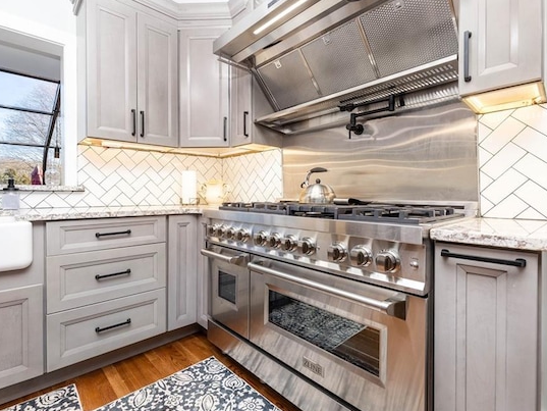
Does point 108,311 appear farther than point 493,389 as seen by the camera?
Yes

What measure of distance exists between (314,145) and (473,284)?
4.83 ft

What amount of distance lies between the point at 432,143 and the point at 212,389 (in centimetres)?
179

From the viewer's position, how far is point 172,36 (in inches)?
88.5

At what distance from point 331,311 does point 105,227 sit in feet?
4.54

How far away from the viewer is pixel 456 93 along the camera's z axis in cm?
151

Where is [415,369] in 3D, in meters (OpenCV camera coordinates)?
(0.49, 0.57, 1.04)

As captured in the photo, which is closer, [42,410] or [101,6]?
[42,410]

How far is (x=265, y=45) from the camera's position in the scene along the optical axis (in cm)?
191

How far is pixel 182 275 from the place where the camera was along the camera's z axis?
209cm

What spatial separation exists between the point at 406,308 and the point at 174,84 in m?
2.18

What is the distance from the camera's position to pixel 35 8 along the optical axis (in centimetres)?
200

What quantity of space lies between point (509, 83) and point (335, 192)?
1.14 metres

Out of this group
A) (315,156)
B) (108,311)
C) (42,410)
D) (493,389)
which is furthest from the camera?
(315,156)

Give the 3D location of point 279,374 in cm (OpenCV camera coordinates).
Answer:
(3, 86, 150)

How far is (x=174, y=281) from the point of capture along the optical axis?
80.5 inches

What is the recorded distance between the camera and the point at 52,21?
2.06m

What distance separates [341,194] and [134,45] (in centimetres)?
180

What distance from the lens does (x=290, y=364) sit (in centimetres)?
145

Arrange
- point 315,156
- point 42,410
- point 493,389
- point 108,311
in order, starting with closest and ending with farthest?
point 493,389 → point 42,410 → point 108,311 → point 315,156

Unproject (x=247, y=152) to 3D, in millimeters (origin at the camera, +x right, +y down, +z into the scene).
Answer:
(-244, -479, 2660)

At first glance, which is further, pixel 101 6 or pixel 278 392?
pixel 101 6

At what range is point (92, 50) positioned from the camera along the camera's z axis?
1.90 metres
